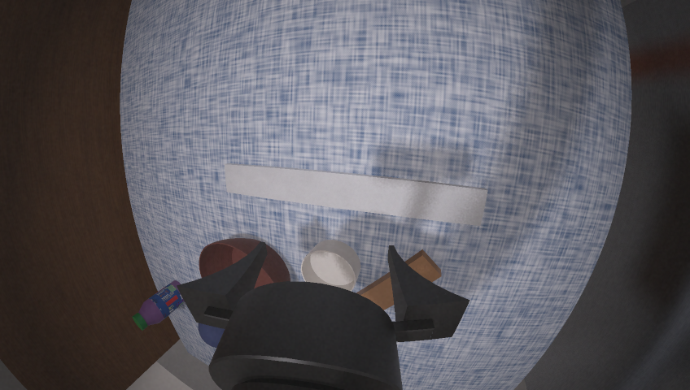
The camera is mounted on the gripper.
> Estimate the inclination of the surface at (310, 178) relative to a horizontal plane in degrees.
0
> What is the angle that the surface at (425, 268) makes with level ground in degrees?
0
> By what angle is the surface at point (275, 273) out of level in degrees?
76
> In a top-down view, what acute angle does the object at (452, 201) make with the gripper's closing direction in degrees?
2
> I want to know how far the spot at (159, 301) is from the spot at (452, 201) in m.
0.47
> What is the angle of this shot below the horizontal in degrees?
67
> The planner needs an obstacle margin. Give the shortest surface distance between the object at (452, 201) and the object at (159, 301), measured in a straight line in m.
0.27
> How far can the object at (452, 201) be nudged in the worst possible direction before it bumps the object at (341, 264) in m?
0.04
